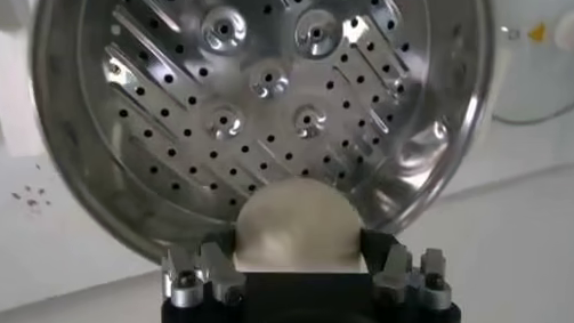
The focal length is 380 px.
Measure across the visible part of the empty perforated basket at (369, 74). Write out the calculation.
True size: about 29.9 cm
Edge pixels: (37, 99), (490, 99)
Size in pixels = 490 - 37 = 453 px
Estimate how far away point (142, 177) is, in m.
0.323
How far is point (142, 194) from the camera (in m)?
0.320
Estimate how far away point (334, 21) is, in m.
0.295
